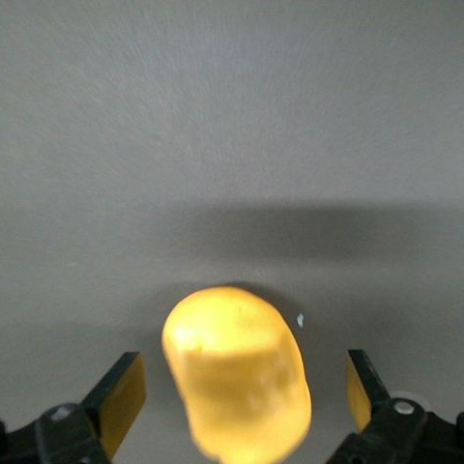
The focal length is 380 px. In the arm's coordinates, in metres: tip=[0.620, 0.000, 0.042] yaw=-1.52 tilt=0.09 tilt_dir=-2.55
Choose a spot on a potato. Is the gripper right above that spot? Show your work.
Potato: pixel (236, 371)
Going straight down, the gripper lands at: (246, 372)
Offset right in the image ≈ -0.004 m
Offset up in the image ≈ 0.000 m
Image right, in the arm's axes = (cos(yaw), sin(yaw)) = (cos(-1.52), sin(-1.52)) = (0.051, -0.999)
Image up, in the arm's axes = (-sin(yaw), cos(yaw)) = (0.999, 0.051)
Move = offset right × image right + offset up × image up = -0.004 × (0.051, -0.999) + 0.000 × (0.999, 0.051) = (0.000, 0.004) m
New position = tip + move = (0.620, 0.000) + (0.000, 0.004) = (0.620, 0.004) m
Length of the move = √(0.000² + 0.004²) = 0.004 m
Lined up (within 0.02 m)? 0.004 < 0.02, so yes
